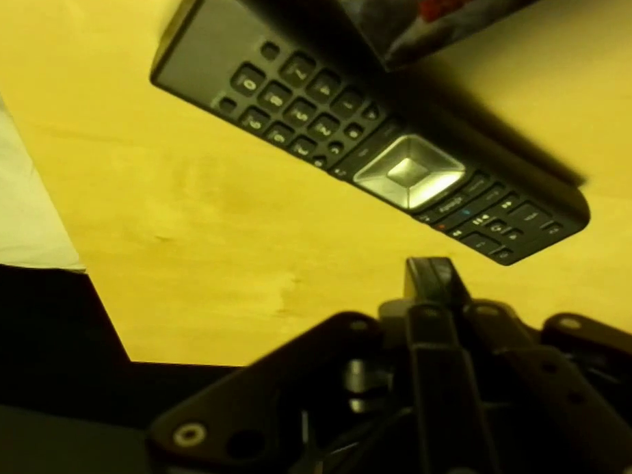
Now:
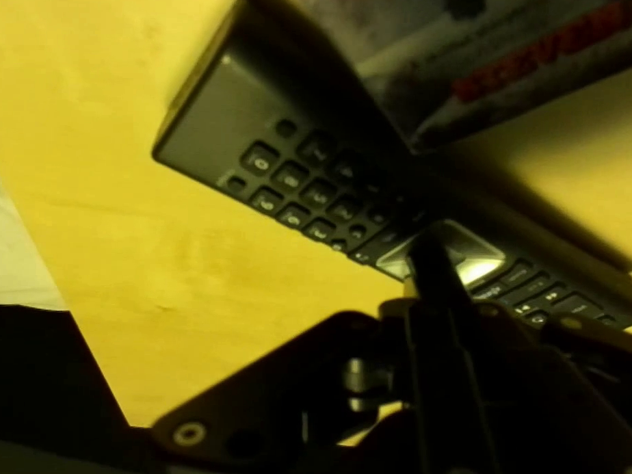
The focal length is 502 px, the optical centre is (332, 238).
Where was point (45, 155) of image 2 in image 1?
[50, 88]
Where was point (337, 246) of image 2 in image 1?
[318, 163]
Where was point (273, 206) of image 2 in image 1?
[260, 125]
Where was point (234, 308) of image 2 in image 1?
[228, 235]
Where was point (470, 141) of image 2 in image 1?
[437, 65]
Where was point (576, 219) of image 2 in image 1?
[532, 137]
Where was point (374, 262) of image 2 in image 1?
[351, 178]
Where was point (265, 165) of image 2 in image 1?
[252, 86]
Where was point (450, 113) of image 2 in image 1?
[417, 32]
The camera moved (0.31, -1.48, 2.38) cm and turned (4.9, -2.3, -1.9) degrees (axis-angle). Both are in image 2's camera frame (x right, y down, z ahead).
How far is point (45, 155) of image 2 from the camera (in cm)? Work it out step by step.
In image 1: (50, 88)
Lens distortion: small
With the camera's turn undone = (50, 88) rotated by (-4.9, 2.3, 1.9) degrees = (86, 128)
Disparity in x = 86 - 45 = 41 px
Pixels from centre = 86 - 332 = -246 px
Depth = (focal length * move right - pixels from centre * move ahead) / disparity = (502 * 0.31 - (-246) * 2.38) / 41 = (155.62 - (-585.48)) / 41 = 741.1 / 41 = 18.1 cm
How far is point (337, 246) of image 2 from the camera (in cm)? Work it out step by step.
In image 1: (318, 163)
Lens distortion: small
With the camera's turn undone = (318, 163) rotated by (-4.9, 2.3, 1.9) degrees = (340, 206)
Disparity in y = 206 - 246 = -40 px
Pixels from centre = 206 - 238 = -32 px
Depth = (focal length * move down - pixels from centre * move ahead) / disparity = (502 * (-1.48) - (-32) * 2.38) / (-40) = (-742.96 - (-76.16)) / (-40) = -666.8 / (-40) = 16.7 cm
